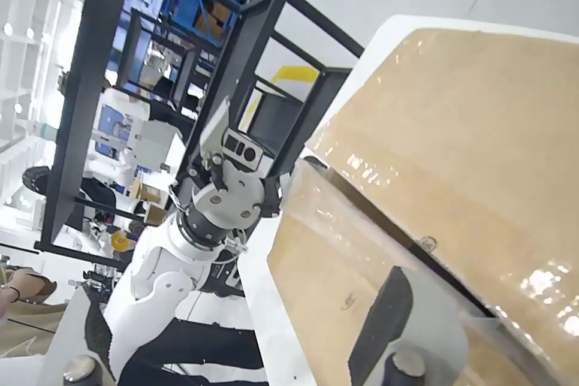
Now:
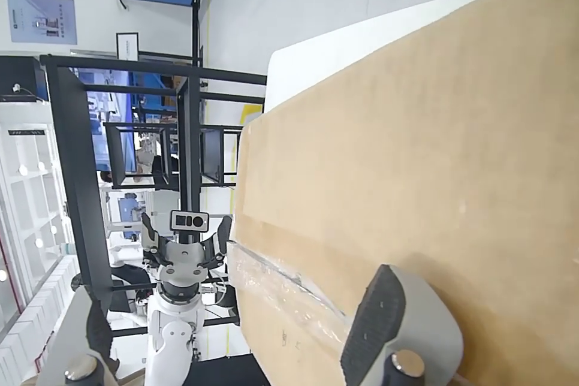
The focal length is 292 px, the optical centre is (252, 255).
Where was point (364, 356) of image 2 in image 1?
on the gripper
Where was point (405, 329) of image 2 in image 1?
moved
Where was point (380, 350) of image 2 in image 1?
on the gripper
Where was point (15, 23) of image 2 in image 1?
out of view
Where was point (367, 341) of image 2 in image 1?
on the gripper
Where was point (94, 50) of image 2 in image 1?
out of view
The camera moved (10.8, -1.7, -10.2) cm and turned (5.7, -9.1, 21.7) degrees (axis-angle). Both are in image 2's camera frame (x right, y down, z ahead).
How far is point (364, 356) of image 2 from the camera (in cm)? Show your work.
Match in image 1: it moves with the camera, so can't triangulate
Depth ~ 8.8 cm
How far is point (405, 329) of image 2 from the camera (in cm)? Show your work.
Match in image 1: it moved, so can't triangulate
Depth ~ 7.6 cm
